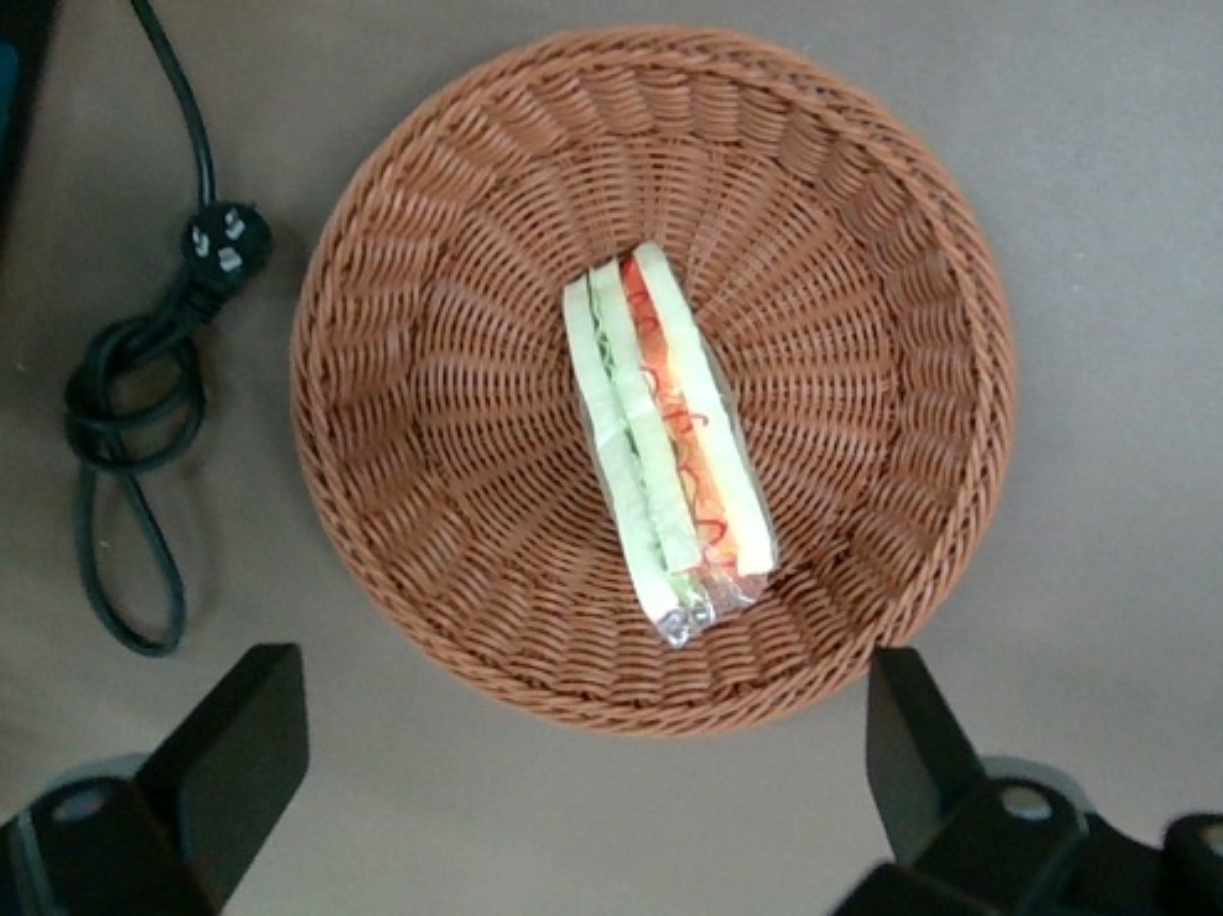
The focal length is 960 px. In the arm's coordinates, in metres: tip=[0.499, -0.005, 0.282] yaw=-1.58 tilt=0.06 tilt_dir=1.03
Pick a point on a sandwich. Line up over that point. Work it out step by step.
Sandwich: at (664, 441)
Going straight down, the gripper lands at: (656, 428)
Error right in the image: about 0.004 m
Error up in the image: about -0.004 m
Image right, in the arm's axes = (cos(yaw), sin(yaw)) = (cos(-1.58), sin(-1.58)) = (-0.009, -1.000)
Image up, in the arm's axes = (-sin(yaw), cos(yaw)) = (1.000, -0.009)
Move = error right * image right + error up * image up = 0.004 * (-0.009, -1.000) + (-0.004) * (1.000, -0.009) = (-0.004, -0.004) m
Target = tip + move = (0.499, -0.005) + (-0.004, -0.004) = (0.495, -0.009) m
Length of the move = sqrt((-0.004)^2 + (-0.004)^2) = 0.006 m
Lined up already (within 0.02 m)? 0.006 < 0.02, so yes
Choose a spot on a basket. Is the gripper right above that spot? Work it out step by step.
Basket: at (424, 194)
Going straight down, the gripper lands at: (656, 428)
Error right in the image: about -0.097 m
Error up in the image: about 0.087 m
Image right, in the arm's axes = (cos(yaw), sin(yaw)) = (cos(-1.58), sin(-1.58)) = (-0.009, -1.000)
Image up, in the arm's axes = (-sin(yaw), cos(yaw)) = (1.000, -0.009)
Move = error right * image right + error up * image up = -0.097 * (-0.009, -1.000) + 0.087 * (1.000, -0.009) = (0.088, 0.096) m
Target = tip + move = (0.499, -0.005) + (0.088, 0.096) = (0.587, 0.091) m
Length of the move = sqrt(0.088^2 + 0.096^2) = 0.130 m
Lined up (within 0.02 m)? 0.130 >= 0.02, so no
